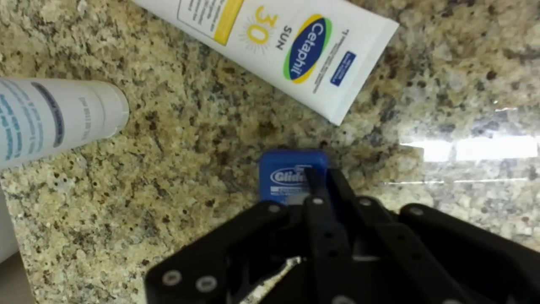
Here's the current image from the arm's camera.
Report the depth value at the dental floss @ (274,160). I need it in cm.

Roughly 17.0 centimetres.

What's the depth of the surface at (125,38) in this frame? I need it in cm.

Roughly 19.8 centimetres.

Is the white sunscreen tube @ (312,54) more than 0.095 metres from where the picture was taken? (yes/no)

Yes.

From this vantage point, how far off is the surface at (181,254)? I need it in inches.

Roughly 3.7 inches.

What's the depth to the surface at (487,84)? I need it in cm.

Roughly 16.1 centimetres.

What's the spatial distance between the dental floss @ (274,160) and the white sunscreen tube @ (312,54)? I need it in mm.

Roughly 61 millimetres.

